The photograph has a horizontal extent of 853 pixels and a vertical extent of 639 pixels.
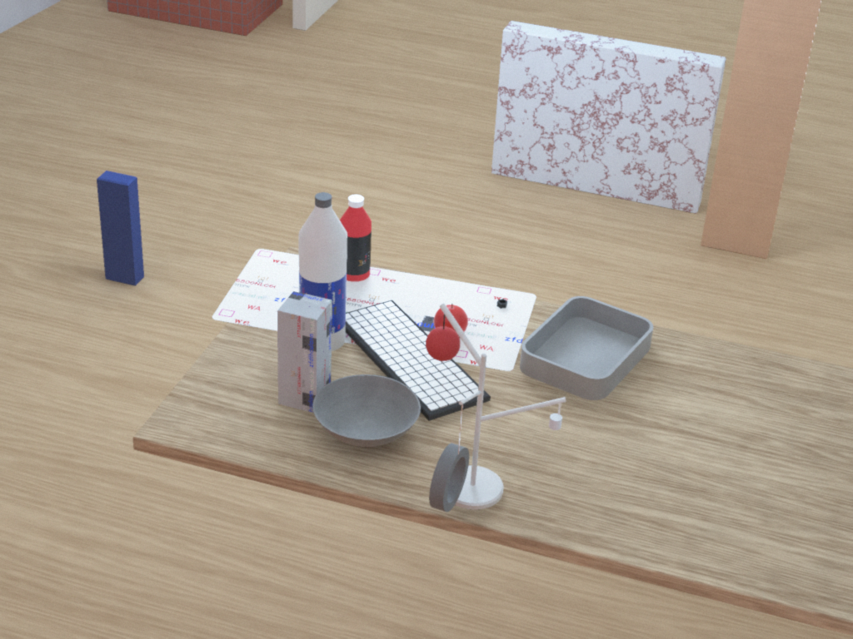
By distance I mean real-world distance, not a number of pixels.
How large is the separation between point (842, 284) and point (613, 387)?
2037mm

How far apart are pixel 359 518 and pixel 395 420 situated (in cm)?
96.4

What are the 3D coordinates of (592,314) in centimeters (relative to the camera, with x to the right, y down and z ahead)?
(32.7, -0.9, 283.6)

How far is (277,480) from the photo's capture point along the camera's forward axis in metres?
2.419

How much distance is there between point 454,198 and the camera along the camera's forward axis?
4787 mm

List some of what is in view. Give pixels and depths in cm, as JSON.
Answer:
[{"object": "keyboard", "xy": [411, 359], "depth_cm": 268.0}, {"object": "ball", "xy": [442, 344], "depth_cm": 230.5}]

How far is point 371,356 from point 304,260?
226 millimetres

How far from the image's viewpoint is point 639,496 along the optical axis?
2.410 meters

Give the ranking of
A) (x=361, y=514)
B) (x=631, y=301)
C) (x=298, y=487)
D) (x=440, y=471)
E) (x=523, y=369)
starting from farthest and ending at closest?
(x=631, y=301) > (x=361, y=514) > (x=523, y=369) > (x=298, y=487) > (x=440, y=471)

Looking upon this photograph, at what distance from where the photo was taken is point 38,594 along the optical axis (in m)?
3.188

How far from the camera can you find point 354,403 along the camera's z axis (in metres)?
2.564

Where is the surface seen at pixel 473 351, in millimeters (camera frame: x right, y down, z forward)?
(74, 50, 2265)

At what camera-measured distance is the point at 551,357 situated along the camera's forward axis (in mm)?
2730

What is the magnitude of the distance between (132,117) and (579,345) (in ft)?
9.398

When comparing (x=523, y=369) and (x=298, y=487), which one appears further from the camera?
(x=523, y=369)

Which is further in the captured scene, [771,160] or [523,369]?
[771,160]

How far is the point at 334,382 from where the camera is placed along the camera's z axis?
8.369 feet

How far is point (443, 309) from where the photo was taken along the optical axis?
7.526ft
